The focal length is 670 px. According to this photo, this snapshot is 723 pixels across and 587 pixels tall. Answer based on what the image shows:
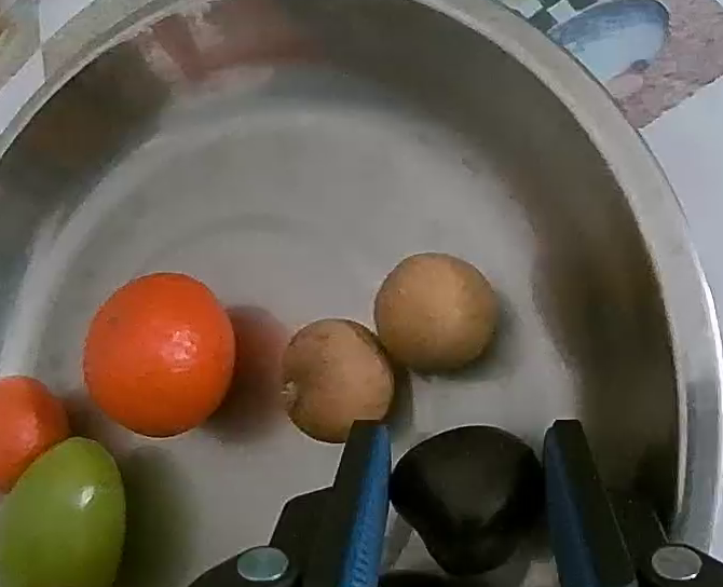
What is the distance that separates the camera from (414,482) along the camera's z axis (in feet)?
0.387

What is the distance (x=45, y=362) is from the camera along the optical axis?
0.653 feet

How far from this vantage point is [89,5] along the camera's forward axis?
242 millimetres

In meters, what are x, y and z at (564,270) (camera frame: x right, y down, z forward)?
(0.042, -0.005, 0.133)

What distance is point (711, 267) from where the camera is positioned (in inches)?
5.01

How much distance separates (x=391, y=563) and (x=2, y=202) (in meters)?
0.161

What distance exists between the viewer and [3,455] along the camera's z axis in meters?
0.165

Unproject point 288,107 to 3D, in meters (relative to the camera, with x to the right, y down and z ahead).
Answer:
(-0.021, -0.051, 0.178)

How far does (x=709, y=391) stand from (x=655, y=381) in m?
0.012

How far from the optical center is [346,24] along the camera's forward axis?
155mm

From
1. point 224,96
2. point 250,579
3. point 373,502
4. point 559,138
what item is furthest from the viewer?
point 224,96

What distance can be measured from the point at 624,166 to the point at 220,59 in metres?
0.120

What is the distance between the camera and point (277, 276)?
171 millimetres

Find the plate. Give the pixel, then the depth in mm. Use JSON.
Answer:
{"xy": [301, 123], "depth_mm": 177}

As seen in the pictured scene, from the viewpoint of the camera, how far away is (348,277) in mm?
163

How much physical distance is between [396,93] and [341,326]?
0.061 meters

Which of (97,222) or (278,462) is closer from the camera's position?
(278,462)

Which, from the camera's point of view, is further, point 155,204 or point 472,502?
point 155,204
